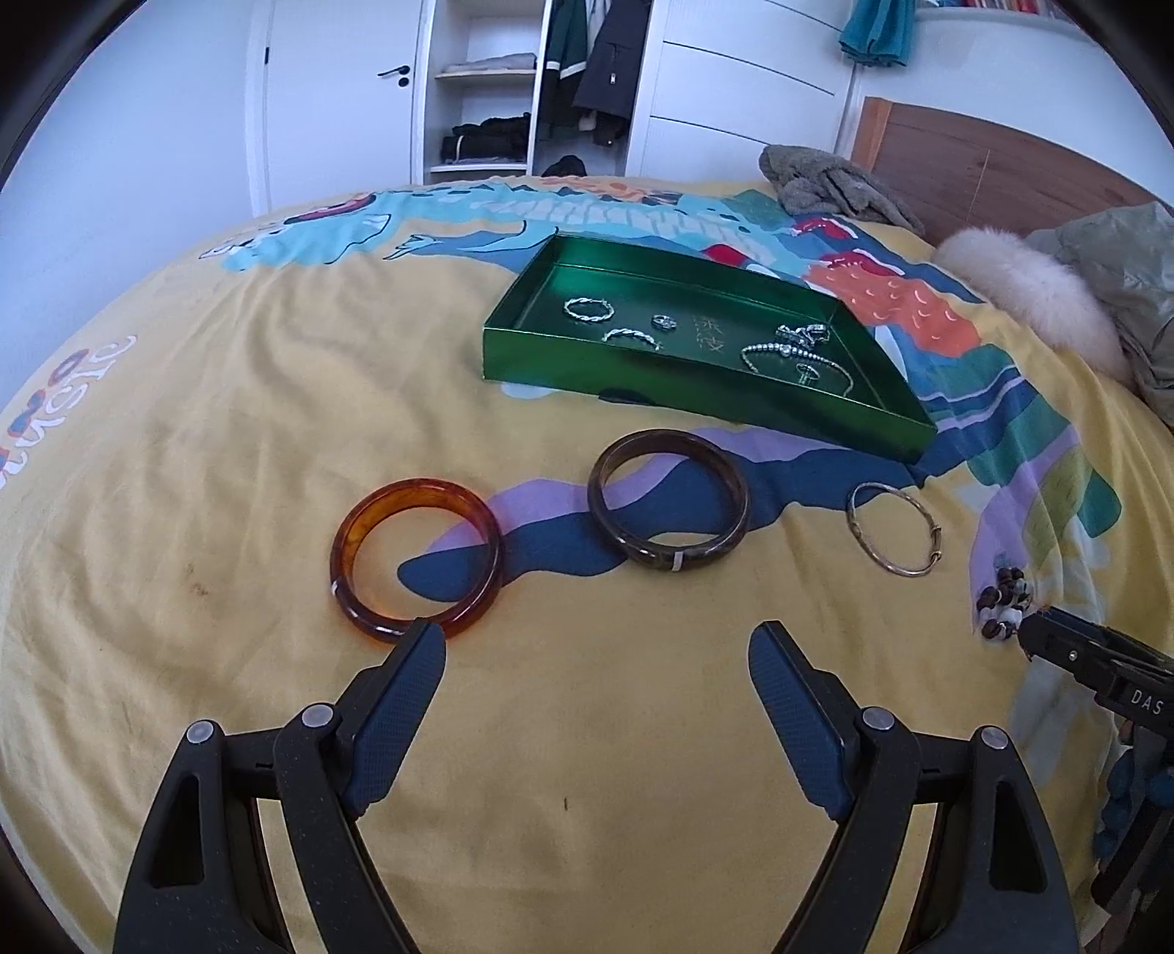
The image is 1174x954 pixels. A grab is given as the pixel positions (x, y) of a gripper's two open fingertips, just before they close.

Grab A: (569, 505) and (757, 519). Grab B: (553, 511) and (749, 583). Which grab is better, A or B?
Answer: A

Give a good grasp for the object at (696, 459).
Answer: [[577, 470], [757, 535]]

